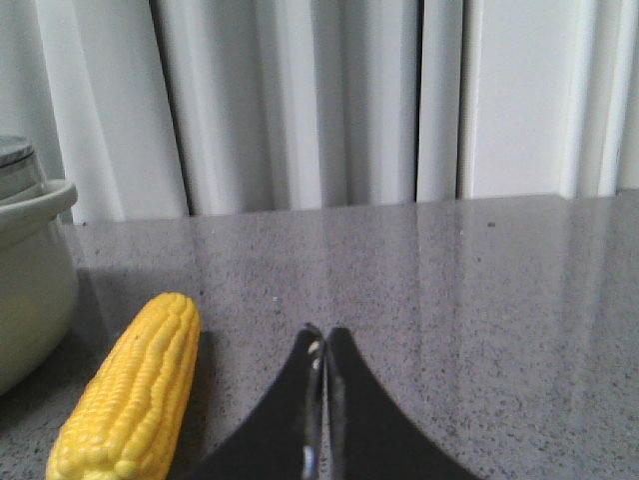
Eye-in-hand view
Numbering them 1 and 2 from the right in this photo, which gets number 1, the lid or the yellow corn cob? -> the yellow corn cob
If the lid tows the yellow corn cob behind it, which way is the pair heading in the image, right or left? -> left
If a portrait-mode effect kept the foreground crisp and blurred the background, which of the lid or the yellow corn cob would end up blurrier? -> the lid
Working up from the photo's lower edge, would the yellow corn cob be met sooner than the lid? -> yes
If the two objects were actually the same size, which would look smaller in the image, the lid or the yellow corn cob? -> the lid
